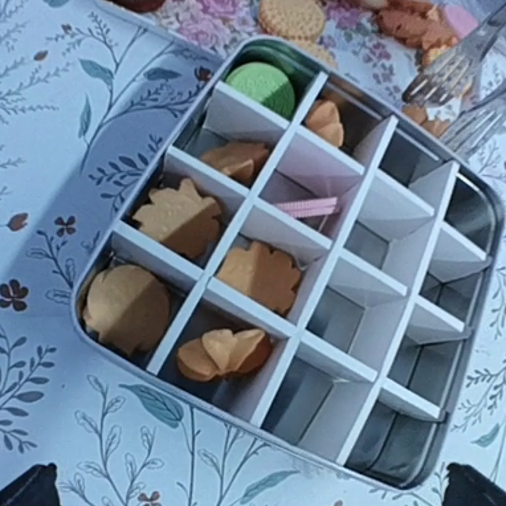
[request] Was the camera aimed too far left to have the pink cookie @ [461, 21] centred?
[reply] Yes.
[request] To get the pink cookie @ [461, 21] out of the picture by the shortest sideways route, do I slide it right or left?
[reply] Right.
